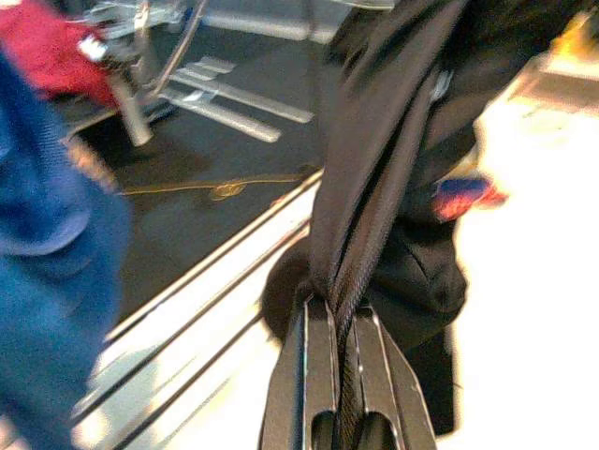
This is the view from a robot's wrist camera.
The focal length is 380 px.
the surface at (186, 291)/the surface at (145, 430) closer to camera: the surface at (145, 430)
farther item, the surface at (396, 415) vs the surface at (571, 315): the surface at (571, 315)
the surface at (144, 361) depth estimate: 87.6 centimetres
camera range to the surface at (138, 312): 96.8 centimetres
